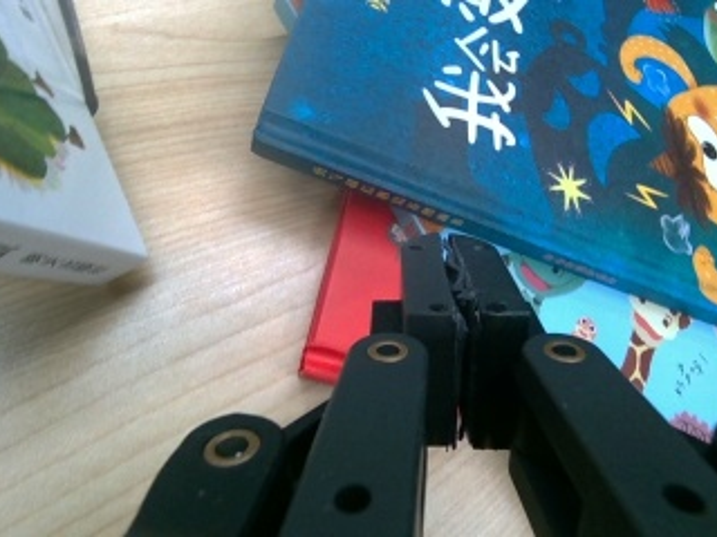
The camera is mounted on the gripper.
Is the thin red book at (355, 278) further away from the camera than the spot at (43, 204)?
yes
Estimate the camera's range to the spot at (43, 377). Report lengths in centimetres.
12.5 centimetres
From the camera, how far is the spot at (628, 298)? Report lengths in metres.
0.161 metres
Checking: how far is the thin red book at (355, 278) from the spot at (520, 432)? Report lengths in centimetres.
7.9 centimetres
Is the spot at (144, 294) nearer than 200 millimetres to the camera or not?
yes
